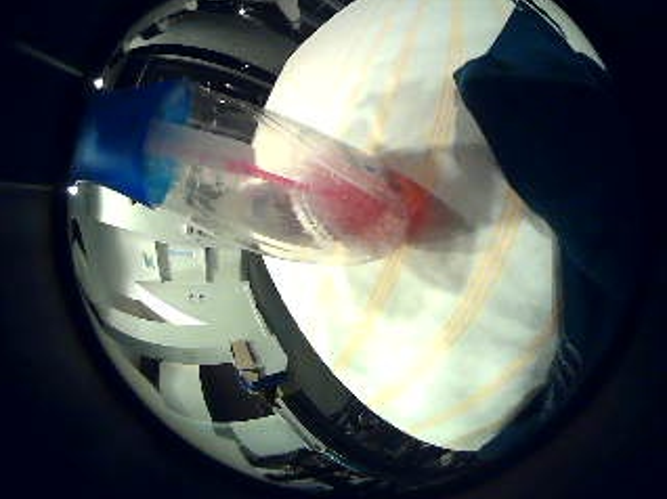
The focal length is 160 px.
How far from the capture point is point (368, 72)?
0.401 ft

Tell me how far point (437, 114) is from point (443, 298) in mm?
145

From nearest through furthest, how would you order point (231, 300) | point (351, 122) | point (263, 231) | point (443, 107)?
point (263, 231) → point (443, 107) → point (351, 122) → point (231, 300)

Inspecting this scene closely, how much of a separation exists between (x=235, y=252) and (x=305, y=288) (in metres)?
3.387

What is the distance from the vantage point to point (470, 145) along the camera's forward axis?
0.218ft

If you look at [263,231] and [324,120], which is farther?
[324,120]

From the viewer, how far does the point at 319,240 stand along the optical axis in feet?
0.180

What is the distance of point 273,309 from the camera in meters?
2.350

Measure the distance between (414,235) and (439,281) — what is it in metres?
0.039

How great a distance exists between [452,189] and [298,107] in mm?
401

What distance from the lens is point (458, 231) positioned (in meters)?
0.085

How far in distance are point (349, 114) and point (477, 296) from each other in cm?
23.5

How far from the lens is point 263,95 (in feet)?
6.045

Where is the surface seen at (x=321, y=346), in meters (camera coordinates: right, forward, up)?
(-0.019, 0.215, -0.139)

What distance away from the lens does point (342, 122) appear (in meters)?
0.165

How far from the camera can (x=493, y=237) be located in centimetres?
6.7

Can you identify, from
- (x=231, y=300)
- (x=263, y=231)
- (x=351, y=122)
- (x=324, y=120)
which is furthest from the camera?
(x=231, y=300)

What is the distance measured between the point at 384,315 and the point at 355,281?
0.043 metres

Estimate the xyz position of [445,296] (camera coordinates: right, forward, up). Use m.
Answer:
(0.075, 0.095, -0.037)

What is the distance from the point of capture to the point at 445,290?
9.5cm

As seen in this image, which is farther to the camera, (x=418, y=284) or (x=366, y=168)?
(x=418, y=284)

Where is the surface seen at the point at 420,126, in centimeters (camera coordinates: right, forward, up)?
(7.1, 9.2, 9.9)

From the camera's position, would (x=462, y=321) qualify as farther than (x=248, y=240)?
Yes
